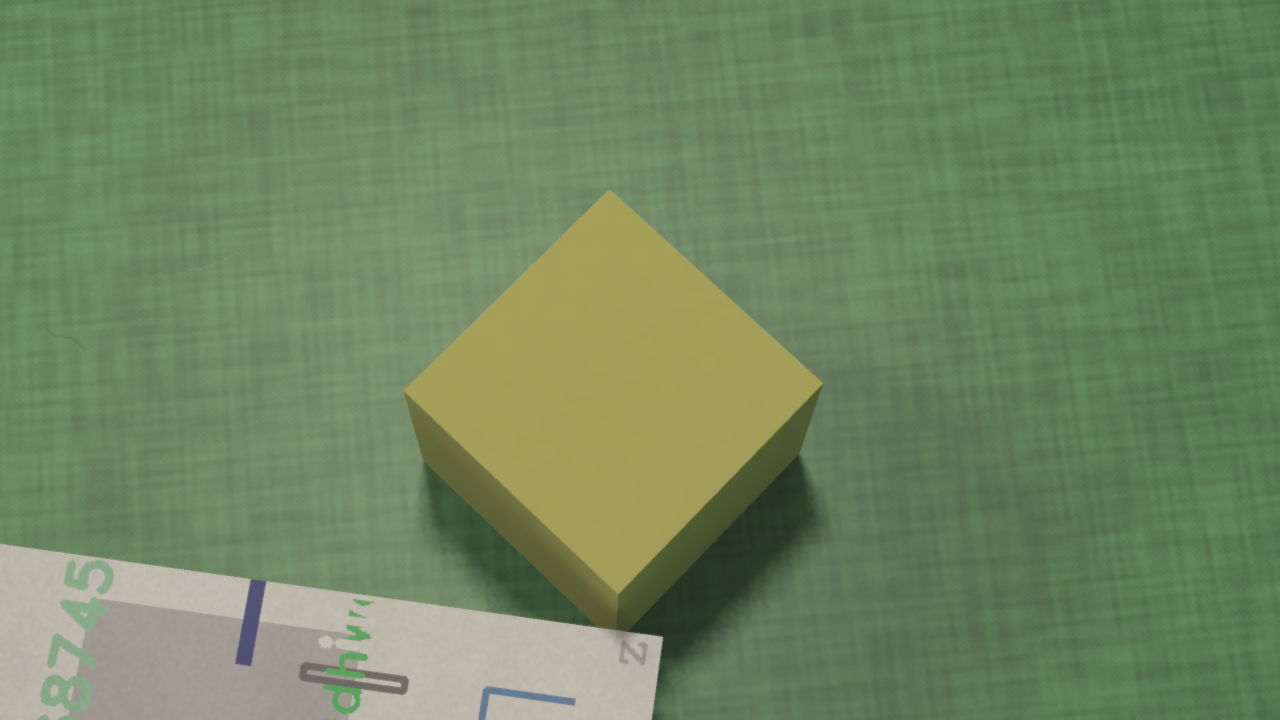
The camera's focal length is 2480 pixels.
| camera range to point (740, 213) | 41 cm |
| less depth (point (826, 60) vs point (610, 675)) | point (610, 675) |
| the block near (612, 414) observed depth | 36 cm |
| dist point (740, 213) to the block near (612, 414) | 7 cm |
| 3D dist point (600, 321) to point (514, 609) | 6 cm |
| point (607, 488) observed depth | 35 cm |
